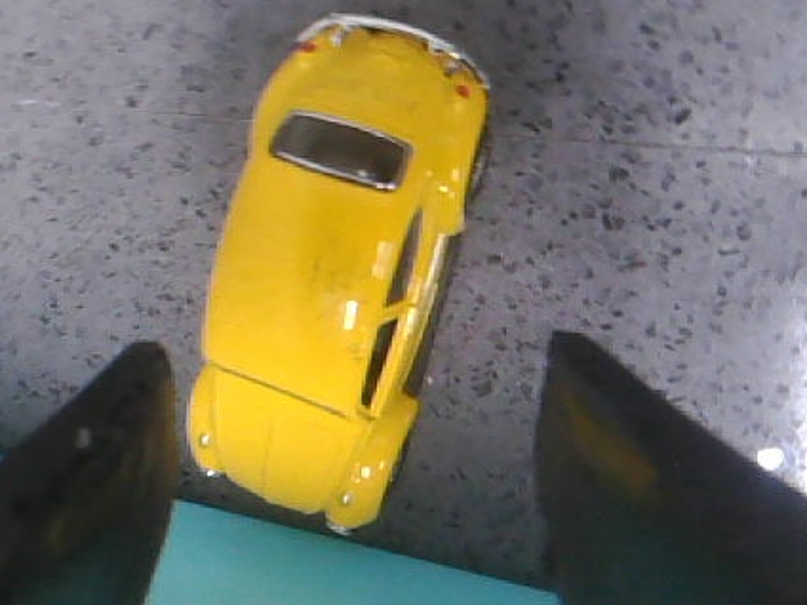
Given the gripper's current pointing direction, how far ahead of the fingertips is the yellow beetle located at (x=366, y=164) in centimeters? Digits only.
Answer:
6.5
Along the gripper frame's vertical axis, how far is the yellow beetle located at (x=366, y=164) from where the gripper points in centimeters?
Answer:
up: 1.5
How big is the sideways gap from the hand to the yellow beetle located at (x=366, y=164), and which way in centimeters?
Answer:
right: 0.5
